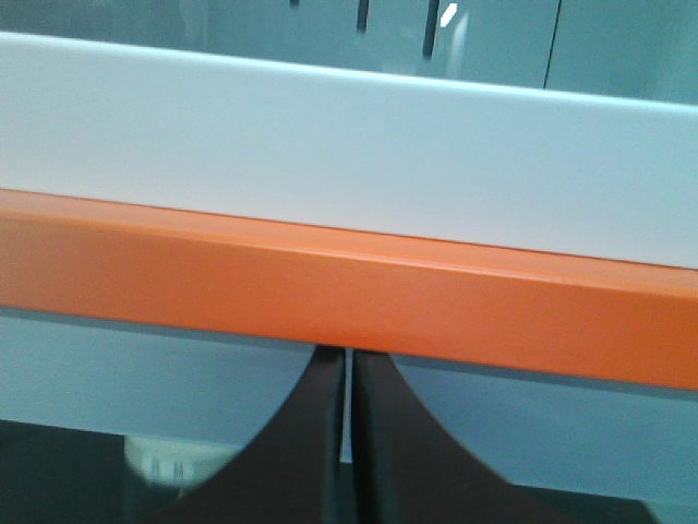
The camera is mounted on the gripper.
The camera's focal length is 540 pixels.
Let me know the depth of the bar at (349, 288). 110 millimeters.
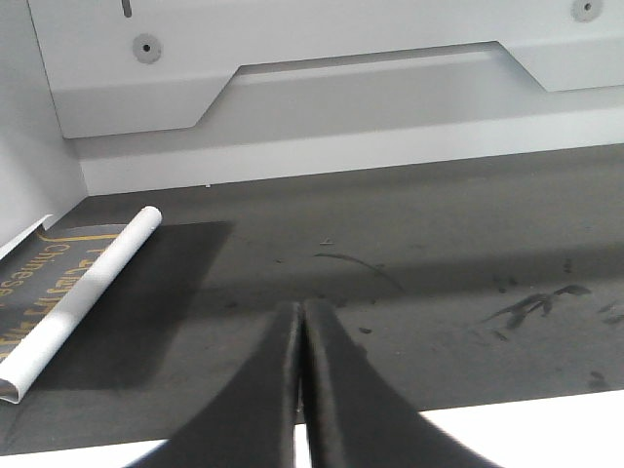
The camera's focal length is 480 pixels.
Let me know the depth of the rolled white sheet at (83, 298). 532 millimeters.
